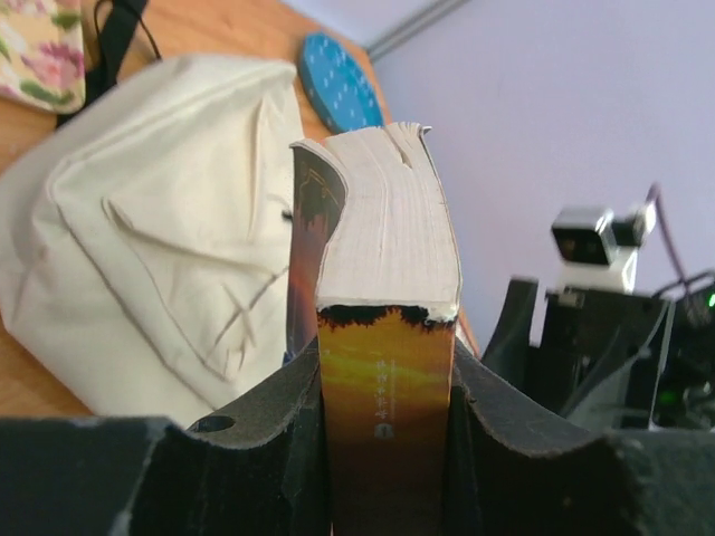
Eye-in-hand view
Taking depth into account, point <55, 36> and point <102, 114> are 11.7 cm apart.
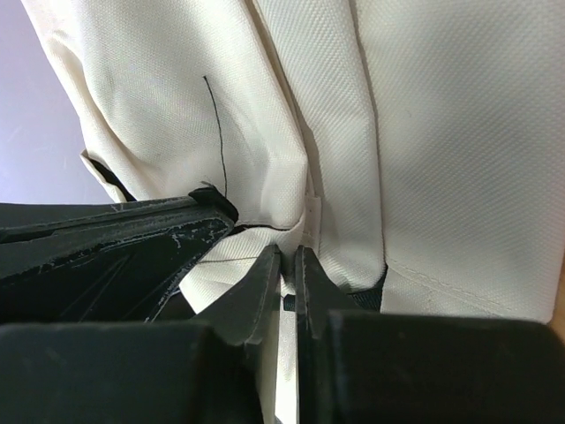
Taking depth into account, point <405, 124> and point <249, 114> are 5.8 cm apart.
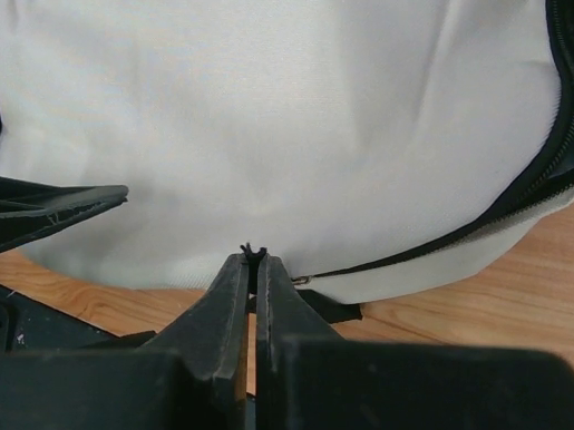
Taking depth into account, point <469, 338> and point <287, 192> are 12.0 cm apart.
